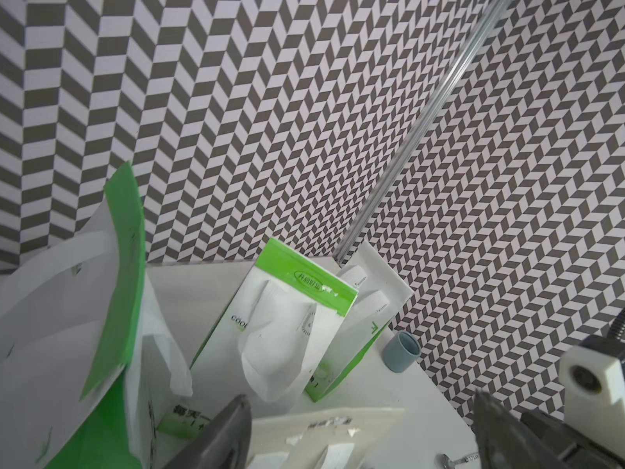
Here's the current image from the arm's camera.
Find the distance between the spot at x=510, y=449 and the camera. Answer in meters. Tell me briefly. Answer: Looks like 0.060 m.
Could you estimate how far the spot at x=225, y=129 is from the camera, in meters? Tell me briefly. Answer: Maybe 0.472 m.
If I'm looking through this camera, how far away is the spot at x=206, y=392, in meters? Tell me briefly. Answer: It's about 0.308 m away.
